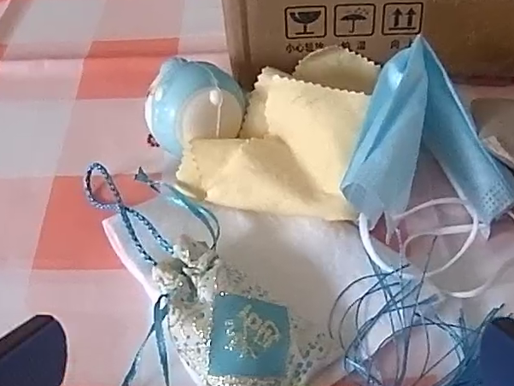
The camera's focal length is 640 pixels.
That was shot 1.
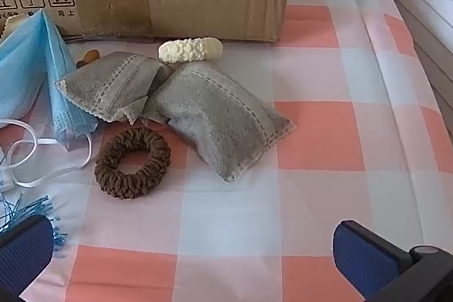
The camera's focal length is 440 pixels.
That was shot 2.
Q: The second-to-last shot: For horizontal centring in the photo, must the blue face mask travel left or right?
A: Left.
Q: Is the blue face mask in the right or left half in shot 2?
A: Left.
